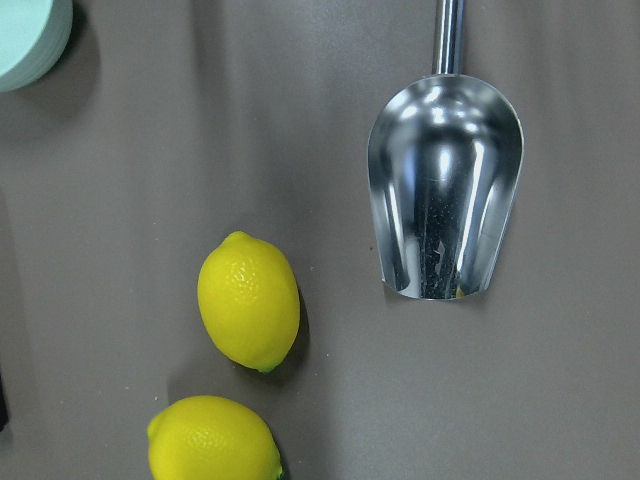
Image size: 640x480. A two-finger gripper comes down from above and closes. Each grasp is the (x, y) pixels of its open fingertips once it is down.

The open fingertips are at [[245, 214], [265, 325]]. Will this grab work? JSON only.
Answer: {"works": false, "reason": "finger_hits_object"}

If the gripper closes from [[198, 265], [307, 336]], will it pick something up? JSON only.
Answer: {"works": true}

